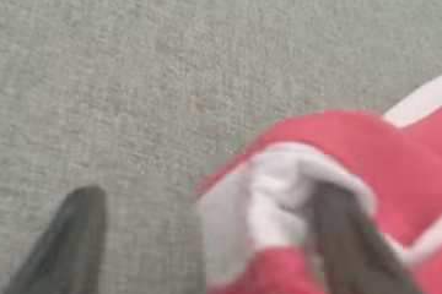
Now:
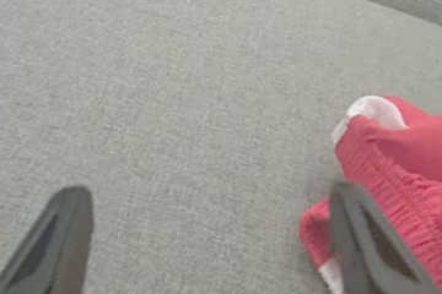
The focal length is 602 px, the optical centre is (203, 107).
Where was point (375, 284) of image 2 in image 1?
on the gripper
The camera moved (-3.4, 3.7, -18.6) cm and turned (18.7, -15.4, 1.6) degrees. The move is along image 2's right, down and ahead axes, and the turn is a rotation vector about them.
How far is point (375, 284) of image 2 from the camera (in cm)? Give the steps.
Same point in image 1: it moves with the camera, so can't triangulate
Depth ~ 8.0 cm
